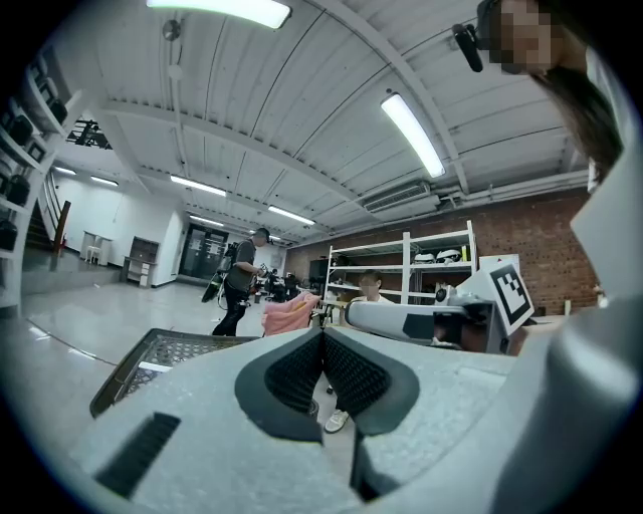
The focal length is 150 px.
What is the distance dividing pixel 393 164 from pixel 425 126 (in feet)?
2.616

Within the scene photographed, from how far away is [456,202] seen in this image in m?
2.088

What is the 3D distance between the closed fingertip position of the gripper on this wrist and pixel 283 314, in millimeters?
1853

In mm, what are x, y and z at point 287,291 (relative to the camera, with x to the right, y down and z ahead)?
(-1133, 1326, 4954)

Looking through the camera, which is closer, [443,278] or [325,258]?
[443,278]

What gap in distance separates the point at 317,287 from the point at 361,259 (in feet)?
5.691

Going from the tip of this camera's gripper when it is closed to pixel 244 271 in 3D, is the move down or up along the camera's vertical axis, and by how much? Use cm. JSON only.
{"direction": "down", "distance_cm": 17.8}

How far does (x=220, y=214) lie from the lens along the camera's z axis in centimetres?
489.0

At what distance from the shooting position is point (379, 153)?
6.307 ft

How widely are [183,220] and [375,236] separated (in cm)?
633.5

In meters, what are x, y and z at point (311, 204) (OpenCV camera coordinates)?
(-0.237, -1.214, 3.692)

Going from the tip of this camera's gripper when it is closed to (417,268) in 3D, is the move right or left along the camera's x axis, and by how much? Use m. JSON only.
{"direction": "right", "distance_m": 1.501}

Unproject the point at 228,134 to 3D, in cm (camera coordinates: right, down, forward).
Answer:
(-130.4, -167.1, 160.3)

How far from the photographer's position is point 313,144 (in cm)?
194.3

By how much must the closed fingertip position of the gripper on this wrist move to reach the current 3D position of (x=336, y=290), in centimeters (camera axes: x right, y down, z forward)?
(38.2, 96.5, 383.5)

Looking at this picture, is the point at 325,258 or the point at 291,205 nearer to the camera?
the point at 291,205

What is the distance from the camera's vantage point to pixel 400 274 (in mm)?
2946

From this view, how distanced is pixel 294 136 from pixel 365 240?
295.0 centimetres

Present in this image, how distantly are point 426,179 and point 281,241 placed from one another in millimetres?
4962

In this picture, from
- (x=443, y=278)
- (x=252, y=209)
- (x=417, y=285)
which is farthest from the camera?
(x=252, y=209)

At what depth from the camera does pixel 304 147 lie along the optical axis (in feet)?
6.592

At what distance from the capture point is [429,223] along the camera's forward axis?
2.652m

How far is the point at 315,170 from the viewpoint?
96.96 inches

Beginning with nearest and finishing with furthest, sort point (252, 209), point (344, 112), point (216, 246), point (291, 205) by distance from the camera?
point (344, 112)
point (291, 205)
point (252, 209)
point (216, 246)

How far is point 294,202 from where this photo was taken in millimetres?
3683

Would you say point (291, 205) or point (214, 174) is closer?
point (214, 174)

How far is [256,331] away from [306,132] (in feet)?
10.670
